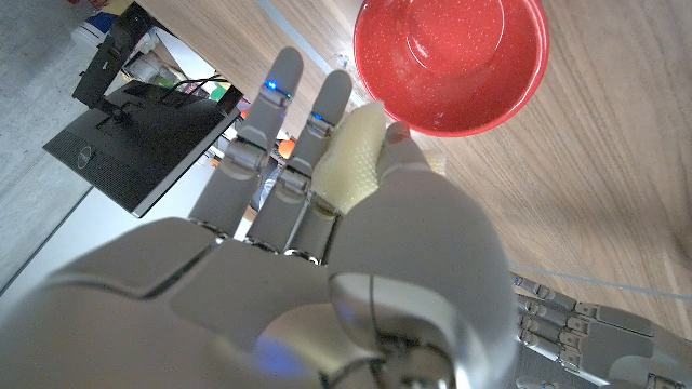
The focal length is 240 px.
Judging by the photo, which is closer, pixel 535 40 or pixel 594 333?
pixel 535 40

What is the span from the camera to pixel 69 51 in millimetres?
813

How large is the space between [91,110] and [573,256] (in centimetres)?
133.1

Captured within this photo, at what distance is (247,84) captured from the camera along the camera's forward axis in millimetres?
492

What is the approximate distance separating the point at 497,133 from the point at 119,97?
43.24 inches

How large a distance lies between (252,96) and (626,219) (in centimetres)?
64.7

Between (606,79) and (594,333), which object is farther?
(594,333)

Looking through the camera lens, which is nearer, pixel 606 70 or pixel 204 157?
pixel 606 70

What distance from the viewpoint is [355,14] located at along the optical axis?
263 mm

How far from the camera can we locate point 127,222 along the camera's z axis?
1.765m

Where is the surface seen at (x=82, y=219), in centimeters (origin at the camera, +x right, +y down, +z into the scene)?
(-176.8, 12.4, 163.8)

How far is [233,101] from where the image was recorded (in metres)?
0.580

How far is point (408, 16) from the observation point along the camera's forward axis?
0.236 meters

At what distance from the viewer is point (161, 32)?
2.593 feet

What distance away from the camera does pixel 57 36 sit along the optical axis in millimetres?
743

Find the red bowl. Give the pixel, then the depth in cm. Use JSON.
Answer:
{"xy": [449, 58], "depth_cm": 25.0}

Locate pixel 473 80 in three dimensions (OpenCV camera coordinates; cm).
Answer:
(13.7, -11.5, 24.8)

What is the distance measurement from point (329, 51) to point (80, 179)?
1975mm
